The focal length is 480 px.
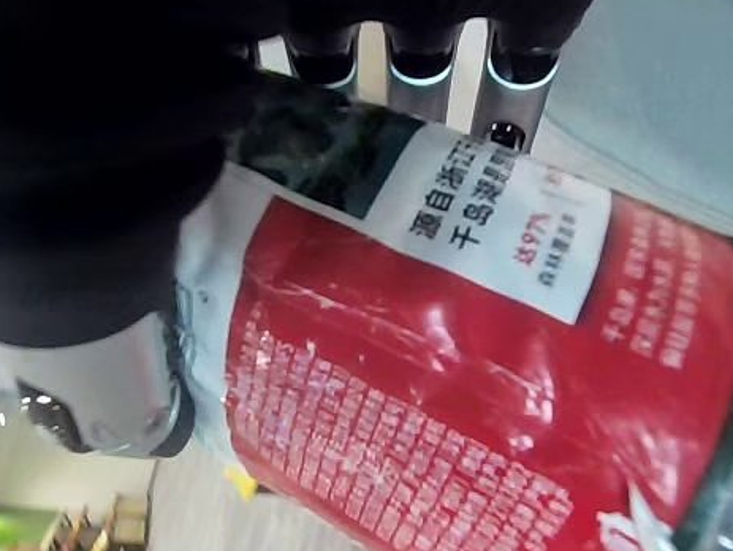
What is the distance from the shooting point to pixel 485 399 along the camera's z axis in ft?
0.249

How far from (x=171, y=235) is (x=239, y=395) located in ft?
0.130

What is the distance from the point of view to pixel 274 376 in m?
0.086

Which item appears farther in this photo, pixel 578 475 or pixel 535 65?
pixel 535 65

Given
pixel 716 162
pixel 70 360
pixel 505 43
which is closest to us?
pixel 70 360

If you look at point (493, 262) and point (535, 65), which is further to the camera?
point (535, 65)

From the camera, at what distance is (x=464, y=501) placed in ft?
0.264

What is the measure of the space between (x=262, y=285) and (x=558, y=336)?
0.163 feet

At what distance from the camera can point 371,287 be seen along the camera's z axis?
7.9cm

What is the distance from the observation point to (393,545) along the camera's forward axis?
89mm

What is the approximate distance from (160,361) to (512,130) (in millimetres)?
113

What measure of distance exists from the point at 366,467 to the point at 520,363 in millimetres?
33

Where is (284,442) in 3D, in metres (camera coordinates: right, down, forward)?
(-0.016, 0.032, 0.091)

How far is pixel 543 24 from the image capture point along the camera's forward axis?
90mm

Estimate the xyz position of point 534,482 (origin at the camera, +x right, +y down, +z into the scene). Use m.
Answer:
(0.027, 0.033, 0.076)

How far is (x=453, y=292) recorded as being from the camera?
79 mm

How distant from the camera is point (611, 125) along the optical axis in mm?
512

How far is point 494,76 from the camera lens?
12.1 cm

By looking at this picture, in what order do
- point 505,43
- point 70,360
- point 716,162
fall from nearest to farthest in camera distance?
point 70,360
point 505,43
point 716,162

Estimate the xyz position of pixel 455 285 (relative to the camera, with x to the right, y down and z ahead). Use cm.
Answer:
(1.5, 0.2, 7.9)

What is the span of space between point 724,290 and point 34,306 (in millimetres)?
104

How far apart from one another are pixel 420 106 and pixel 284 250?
82 mm
